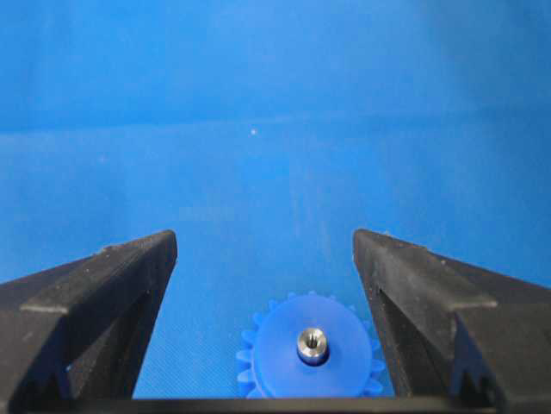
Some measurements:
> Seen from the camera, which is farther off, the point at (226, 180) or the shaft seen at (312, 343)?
The point at (226, 180) sits farther back.
